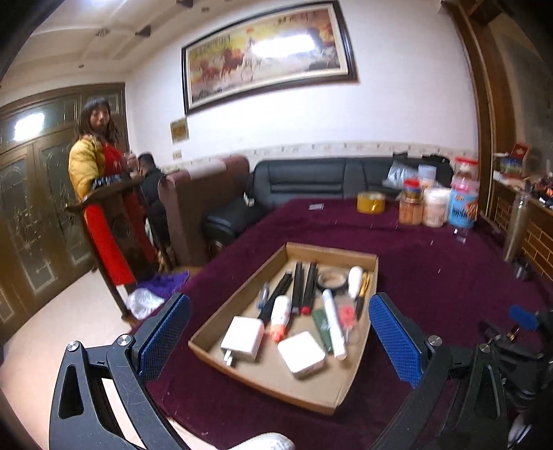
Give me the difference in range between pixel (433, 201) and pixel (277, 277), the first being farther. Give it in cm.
Depth difference is 10 cm.
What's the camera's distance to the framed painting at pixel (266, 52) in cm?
About 149 cm.
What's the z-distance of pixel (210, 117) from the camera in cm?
Pixel (210, 117) sits about 197 cm away.
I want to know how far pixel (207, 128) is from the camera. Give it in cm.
204 cm or so.
